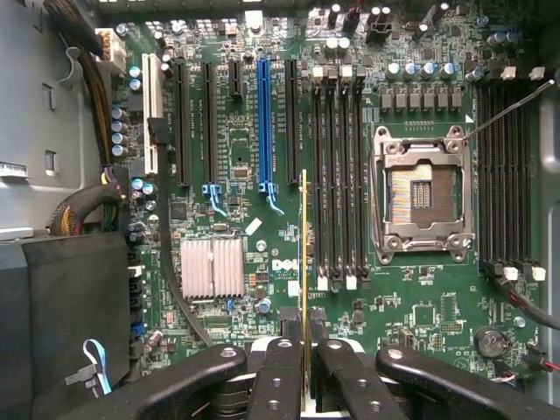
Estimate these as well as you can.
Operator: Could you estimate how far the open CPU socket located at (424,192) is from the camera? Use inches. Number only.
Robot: 10.2
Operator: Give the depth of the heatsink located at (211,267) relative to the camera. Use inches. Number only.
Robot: 10.1
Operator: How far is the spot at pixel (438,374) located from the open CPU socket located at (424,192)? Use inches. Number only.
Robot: 7.6
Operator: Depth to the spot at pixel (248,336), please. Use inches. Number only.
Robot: 10.4
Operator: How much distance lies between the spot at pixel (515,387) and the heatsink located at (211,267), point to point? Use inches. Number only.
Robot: 10.5
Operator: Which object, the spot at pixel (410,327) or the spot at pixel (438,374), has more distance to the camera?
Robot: spot at pixel (410,327)
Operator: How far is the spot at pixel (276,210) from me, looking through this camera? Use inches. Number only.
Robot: 10.3
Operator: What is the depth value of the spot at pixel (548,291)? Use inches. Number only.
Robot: 10.2
